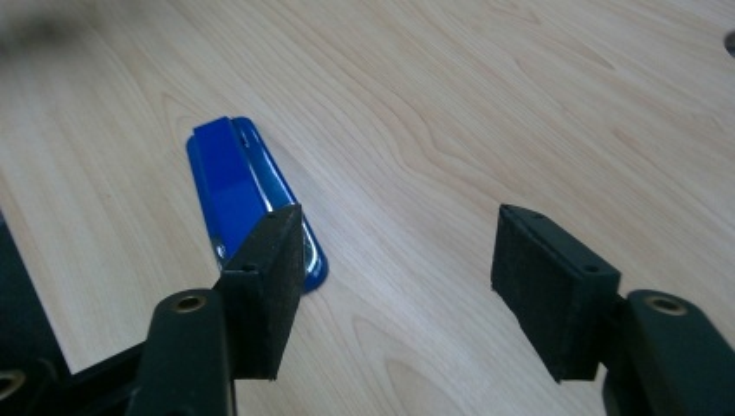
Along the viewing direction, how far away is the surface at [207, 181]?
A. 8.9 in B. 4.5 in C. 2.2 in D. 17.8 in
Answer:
A
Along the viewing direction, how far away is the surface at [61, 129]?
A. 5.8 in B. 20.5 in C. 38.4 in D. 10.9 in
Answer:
D
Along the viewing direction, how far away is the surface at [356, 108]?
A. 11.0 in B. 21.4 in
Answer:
A
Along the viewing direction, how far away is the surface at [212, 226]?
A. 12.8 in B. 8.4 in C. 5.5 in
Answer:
B
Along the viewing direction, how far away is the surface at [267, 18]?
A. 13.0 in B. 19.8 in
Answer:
A
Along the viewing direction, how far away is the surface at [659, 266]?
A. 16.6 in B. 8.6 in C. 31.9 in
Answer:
B
